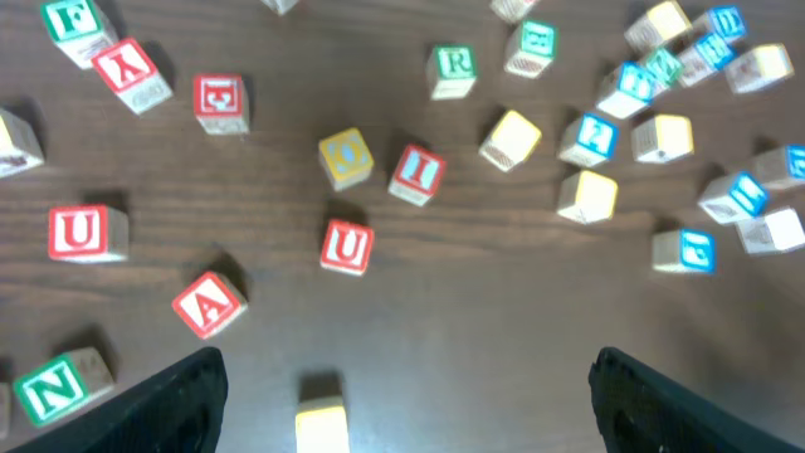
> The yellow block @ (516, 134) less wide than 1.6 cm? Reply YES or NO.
NO
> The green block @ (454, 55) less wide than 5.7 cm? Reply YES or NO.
YES
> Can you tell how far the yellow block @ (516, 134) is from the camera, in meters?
0.31 m.
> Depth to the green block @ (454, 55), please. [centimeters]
The camera is 31 cm from the green block @ (454, 55).
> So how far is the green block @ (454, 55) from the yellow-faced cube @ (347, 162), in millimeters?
Looks like 120 mm.
